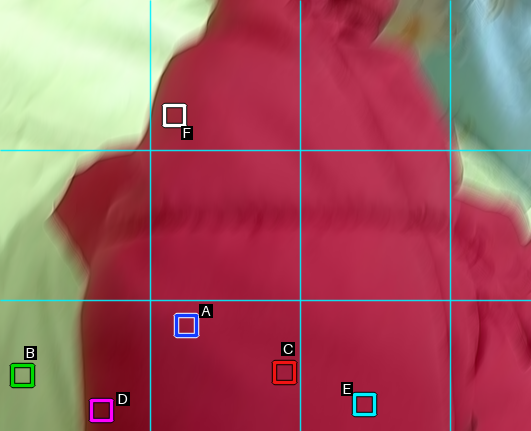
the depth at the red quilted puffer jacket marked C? 71 mm
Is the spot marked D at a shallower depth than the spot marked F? yes
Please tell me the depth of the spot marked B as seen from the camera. 161 mm
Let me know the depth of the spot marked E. 71 mm
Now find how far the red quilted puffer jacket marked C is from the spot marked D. 33 mm
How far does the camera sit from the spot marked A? 73 mm
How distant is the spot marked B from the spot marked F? 135 mm
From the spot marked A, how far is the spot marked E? 34 mm
